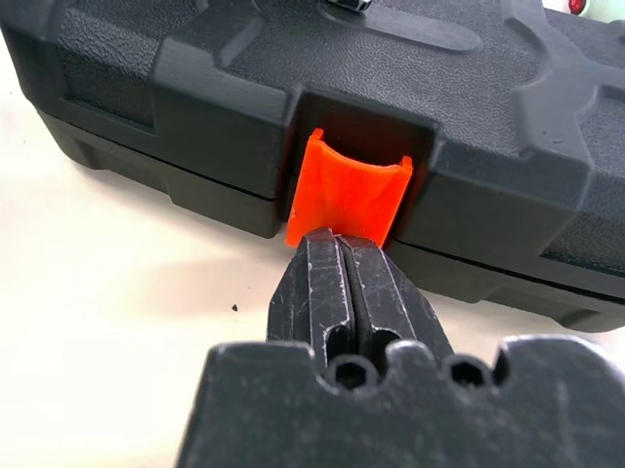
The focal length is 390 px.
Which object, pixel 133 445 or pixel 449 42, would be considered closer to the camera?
pixel 133 445

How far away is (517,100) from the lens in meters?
0.10

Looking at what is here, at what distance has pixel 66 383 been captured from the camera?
4.03 inches

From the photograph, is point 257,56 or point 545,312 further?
point 545,312

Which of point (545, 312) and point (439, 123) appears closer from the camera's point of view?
point (439, 123)

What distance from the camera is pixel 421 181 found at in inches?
3.59

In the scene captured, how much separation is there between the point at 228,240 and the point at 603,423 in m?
0.12

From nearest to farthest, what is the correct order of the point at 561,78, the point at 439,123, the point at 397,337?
the point at 397,337 → the point at 439,123 → the point at 561,78

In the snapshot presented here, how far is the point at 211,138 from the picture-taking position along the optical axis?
0.329 feet

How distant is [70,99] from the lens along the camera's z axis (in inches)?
4.23

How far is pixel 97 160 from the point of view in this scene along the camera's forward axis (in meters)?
0.13

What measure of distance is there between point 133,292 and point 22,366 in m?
0.03

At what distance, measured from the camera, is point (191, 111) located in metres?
0.10

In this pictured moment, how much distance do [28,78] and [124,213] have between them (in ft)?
0.16

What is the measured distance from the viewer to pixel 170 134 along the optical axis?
0.10m

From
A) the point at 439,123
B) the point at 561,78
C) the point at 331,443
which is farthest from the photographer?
the point at 561,78

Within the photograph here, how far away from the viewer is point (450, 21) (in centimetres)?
13.3

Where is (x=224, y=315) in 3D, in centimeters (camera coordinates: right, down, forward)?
(-2.7, 2.6, 12.0)

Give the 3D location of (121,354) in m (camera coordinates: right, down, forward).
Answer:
(-0.054, 0.035, 0.109)

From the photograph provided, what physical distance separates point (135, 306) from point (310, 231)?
6.0 cm

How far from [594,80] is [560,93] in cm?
2.1

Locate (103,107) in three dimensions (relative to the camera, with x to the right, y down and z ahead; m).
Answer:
(-0.058, -0.035, 0.107)
